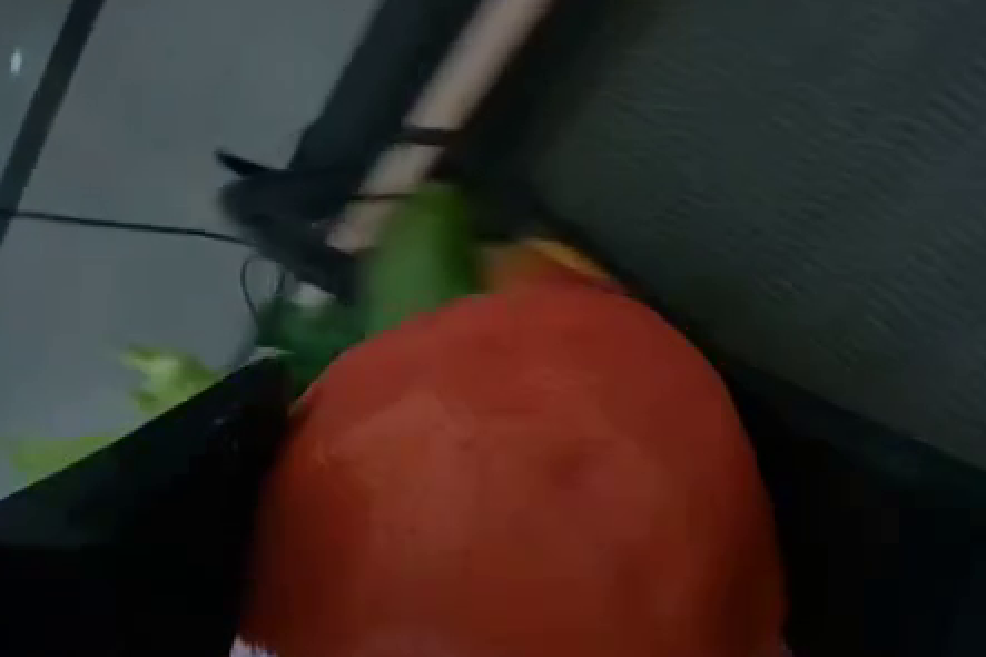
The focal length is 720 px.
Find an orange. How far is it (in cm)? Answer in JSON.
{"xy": [501, 468], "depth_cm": 7.4}
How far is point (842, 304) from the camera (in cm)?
27.8
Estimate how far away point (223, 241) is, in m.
1.446
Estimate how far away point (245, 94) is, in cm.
134.6
